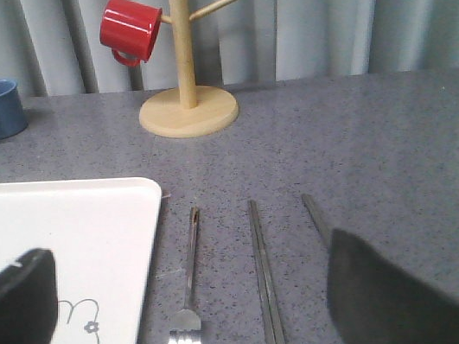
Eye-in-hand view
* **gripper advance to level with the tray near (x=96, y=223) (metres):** 0.296
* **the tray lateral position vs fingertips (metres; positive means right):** -0.100
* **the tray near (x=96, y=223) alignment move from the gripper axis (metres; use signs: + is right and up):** -0.100, -0.149
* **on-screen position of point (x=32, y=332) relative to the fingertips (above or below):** below
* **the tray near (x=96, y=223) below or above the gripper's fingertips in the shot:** above
